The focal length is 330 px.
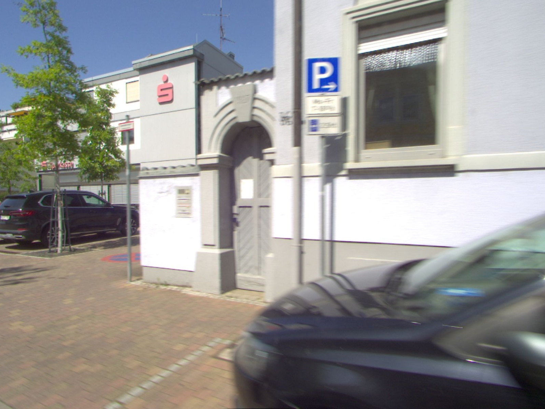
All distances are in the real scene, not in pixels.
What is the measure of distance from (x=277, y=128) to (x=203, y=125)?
139cm

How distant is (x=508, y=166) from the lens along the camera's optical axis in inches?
141

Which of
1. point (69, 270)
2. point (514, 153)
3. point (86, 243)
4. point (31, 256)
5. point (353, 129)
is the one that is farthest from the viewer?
point (86, 243)

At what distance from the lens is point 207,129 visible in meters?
5.34

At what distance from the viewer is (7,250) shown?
9450 millimetres

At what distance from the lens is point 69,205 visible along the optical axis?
10963 millimetres

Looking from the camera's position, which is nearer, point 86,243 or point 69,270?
point 69,270

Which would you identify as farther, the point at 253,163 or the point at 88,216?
the point at 88,216

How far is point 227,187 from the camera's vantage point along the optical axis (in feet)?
17.9

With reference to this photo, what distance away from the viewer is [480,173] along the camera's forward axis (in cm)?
370

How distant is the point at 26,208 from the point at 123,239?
9.90 feet

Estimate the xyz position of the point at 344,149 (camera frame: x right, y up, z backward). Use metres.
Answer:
(0.91, 0.67, -4.25)

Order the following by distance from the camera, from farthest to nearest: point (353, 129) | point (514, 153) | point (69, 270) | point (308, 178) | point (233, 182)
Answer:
point (69, 270), point (233, 182), point (308, 178), point (353, 129), point (514, 153)

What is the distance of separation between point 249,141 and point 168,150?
1556 centimetres

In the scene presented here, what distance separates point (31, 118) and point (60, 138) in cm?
136

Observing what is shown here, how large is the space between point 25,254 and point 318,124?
28.9 ft

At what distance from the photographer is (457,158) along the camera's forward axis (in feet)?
12.2

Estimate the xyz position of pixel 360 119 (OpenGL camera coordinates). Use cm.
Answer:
(113, 105, -437)

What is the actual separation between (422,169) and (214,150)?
3.01 meters

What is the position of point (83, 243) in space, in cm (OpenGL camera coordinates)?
(-635, -124, -1097)

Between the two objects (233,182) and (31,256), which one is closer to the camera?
(233,182)

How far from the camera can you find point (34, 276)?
6.14 metres

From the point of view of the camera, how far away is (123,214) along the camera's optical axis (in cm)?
1266
